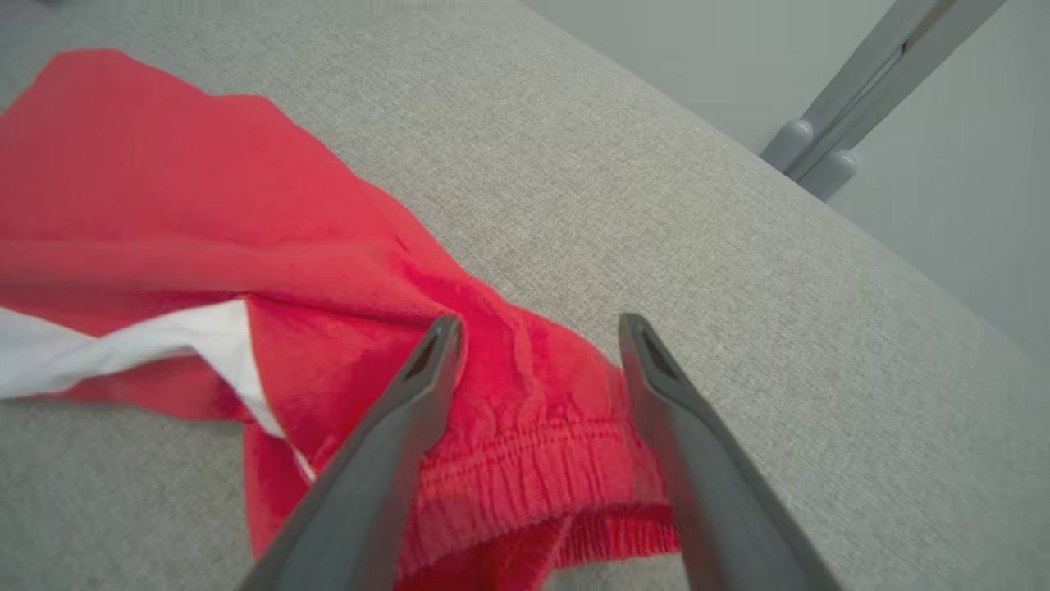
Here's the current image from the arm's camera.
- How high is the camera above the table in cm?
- 14.9 cm
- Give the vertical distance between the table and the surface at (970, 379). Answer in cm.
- 0.0 cm
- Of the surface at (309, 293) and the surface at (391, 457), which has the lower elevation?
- the surface at (309, 293)
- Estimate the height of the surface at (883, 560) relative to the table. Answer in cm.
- 0.0 cm
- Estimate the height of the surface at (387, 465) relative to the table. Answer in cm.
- 7.3 cm
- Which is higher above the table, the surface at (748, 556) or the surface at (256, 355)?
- the surface at (748, 556)
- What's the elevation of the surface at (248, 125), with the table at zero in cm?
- 3.4 cm
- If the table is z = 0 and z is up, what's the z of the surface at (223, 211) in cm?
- 3.6 cm
